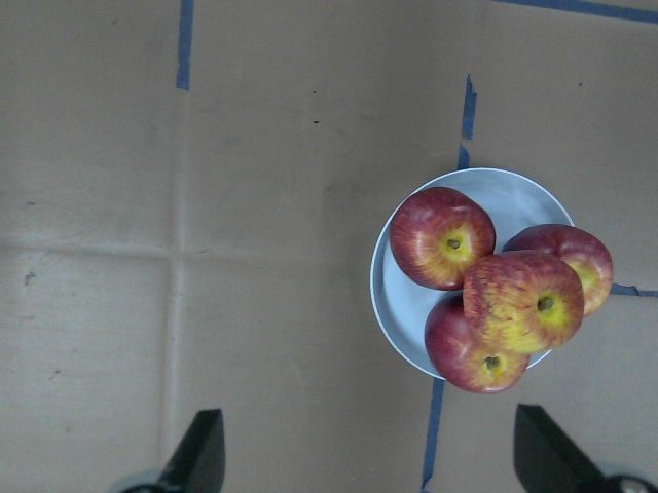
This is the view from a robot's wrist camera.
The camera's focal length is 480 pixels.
The spot at column 561, row 453 — depth? No need to be exact.
Answer: Approximately 5 in.
The spot at column 344, row 287 — depth? No need to be exact.
Answer: Approximately 16 in.
The spot at column 405, row 15 — depth? No need to be exact.
Answer: Approximately 15 in.
